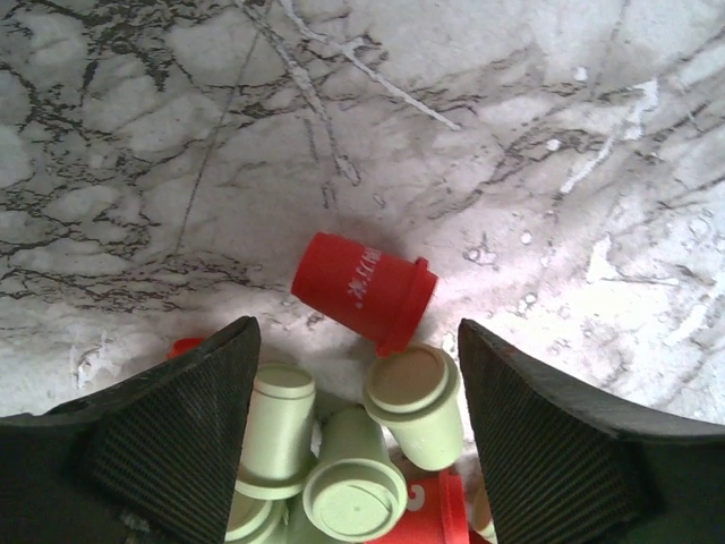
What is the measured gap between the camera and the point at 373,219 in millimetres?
161

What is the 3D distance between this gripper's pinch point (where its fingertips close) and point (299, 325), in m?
0.030

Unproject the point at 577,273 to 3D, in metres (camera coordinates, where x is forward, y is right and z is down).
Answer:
(0.172, 0.084, 0.000)

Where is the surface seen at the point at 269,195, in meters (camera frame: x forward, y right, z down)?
(0.156, -0.033, -0.028)

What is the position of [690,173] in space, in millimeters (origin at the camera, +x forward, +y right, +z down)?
(161, 121, -37)

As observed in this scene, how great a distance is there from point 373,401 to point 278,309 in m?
0.050

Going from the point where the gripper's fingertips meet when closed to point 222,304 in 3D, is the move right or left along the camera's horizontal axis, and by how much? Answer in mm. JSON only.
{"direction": "left", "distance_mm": 47}

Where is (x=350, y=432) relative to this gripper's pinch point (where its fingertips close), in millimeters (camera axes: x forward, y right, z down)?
(17, 2, 42)

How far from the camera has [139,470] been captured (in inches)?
2.79

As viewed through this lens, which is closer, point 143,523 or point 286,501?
point 143,523

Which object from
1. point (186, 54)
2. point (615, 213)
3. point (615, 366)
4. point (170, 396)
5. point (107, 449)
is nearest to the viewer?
point (107, 449)

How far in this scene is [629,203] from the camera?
164 millimetres

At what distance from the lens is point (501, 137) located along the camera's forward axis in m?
0.154

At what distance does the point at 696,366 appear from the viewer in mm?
188

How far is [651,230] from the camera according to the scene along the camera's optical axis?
0.167m

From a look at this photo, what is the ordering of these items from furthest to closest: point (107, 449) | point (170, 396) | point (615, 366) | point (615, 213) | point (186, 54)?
1. point (615, 366)
2. point (615, 213)
3. point (186, 54)
4. point (170, 396)
5. point (107, 449)

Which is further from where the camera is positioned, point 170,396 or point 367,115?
point 367,115

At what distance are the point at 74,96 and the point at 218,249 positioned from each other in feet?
0.219

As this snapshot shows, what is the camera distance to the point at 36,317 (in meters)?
0.167

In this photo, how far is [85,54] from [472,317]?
0.162m

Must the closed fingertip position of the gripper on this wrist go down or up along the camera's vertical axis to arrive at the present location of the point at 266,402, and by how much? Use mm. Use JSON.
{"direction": "down", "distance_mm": 27}

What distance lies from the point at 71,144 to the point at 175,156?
34 mm

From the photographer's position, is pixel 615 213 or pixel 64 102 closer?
pixel 64 102

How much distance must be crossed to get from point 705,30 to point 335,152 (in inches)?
5.06

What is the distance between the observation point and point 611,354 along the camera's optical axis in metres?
0.184

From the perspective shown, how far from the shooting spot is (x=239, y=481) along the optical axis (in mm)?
155
